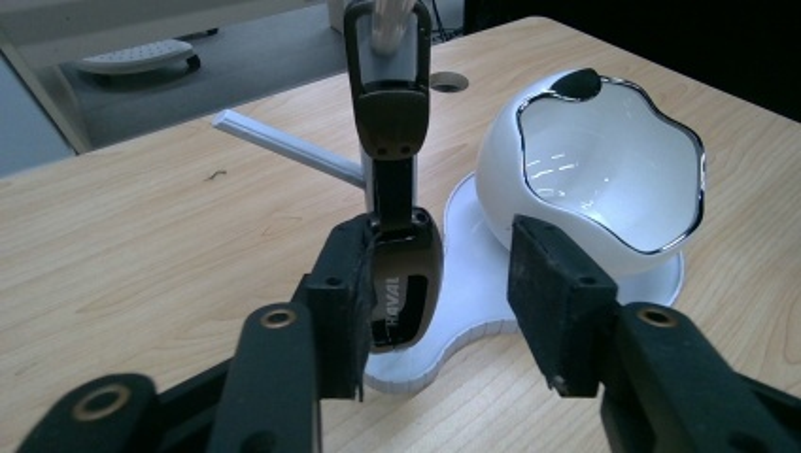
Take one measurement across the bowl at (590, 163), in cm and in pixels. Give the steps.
Actual size ≈ 13.1 cm
Opposite edges: (485, 140), (701, 201)
Apparent size = √((701 - 485)² + (201 - 140)²) = 224 px
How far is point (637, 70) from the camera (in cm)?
49.1
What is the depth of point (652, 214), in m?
0.262
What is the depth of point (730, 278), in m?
0.284
